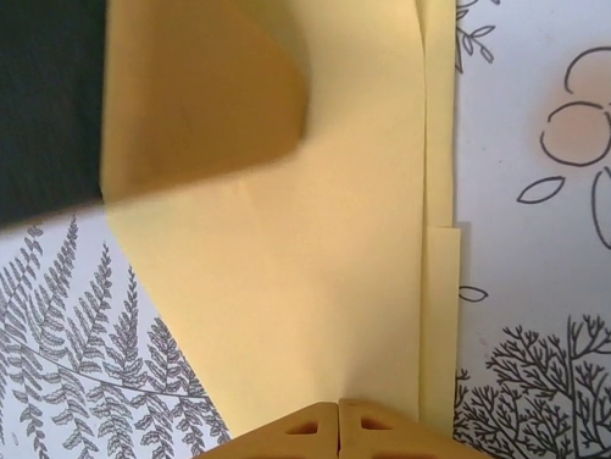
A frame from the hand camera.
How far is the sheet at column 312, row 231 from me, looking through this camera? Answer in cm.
9.3 centimeters
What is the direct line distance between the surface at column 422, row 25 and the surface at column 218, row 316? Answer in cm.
7.4 centimeters
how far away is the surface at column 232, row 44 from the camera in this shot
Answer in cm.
7.3 centimeters
